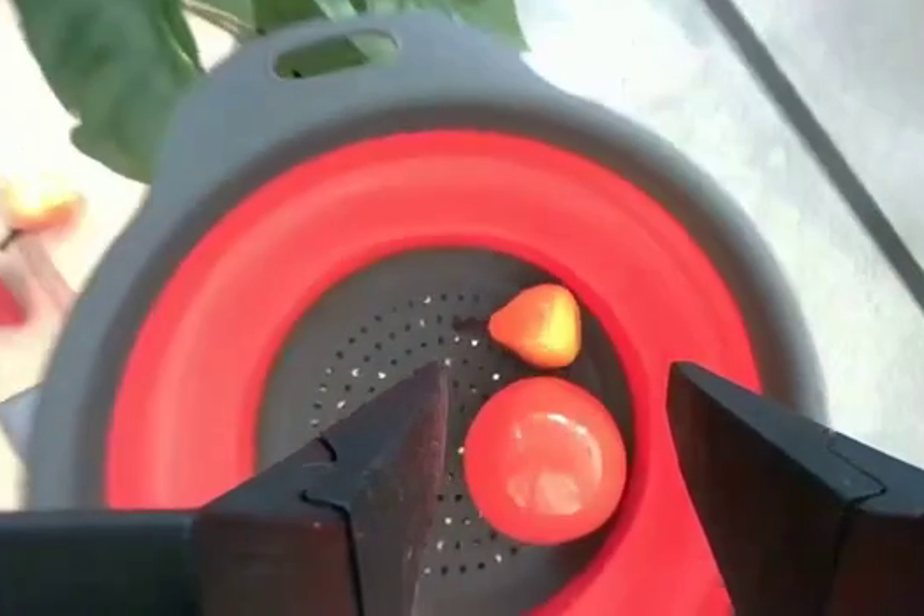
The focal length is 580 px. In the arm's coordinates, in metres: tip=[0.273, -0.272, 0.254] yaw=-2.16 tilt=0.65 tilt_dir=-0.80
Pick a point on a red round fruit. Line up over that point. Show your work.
Red round fruit: at (546, 458)
Where the gripper would land: (510, 419)
Error right in the picture ≈ 0.012 m
Error up in the picture ≈ -0.012 m
Picture right, in the arm's axes = (cos(yaw), sin(yaw)) = (cos(-2.16), sin(-2.16)) = (-0.556, -0.831)
Picture up, in the arm's axes = (-sin(yaw), cos(yaw)) = (0.831, -0.556)
Move = error right × picture right + error up × picture up = 0.012 × (-0.556, -0.831) + (-0.012) × (0.831, -0.556) = (-0.017, -0.003) m
Goal = tip + move = (0.273, -0.272) + (-0.017, -0.003) = (0.256, -0.275) m
Distance to move = √((-0.017)² + (-0.003)²) = 0.017 m
Lined up before moving (within 0.02 m)? 0.017 < 0.02, so yes
